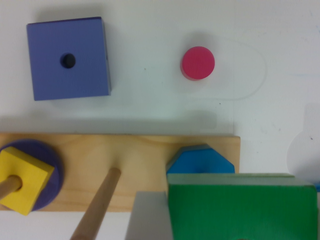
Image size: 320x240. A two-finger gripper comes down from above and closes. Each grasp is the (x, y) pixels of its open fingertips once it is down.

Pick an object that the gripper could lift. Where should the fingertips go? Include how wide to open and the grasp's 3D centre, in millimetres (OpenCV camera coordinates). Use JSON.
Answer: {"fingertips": [[179, 45], [213, 83]], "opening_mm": 57, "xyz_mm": [40, -61, 345]}

